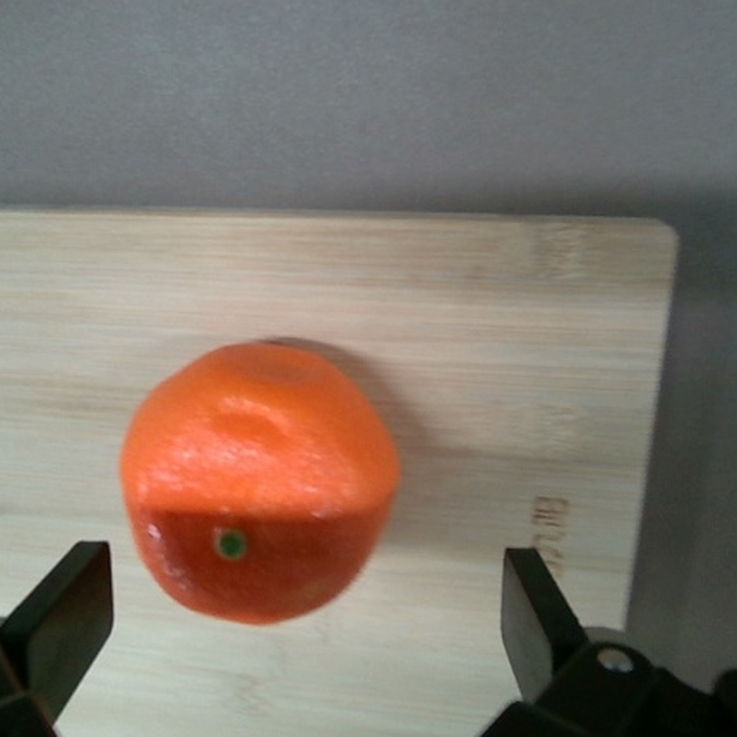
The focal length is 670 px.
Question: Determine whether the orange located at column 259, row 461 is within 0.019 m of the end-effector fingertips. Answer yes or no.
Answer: No.

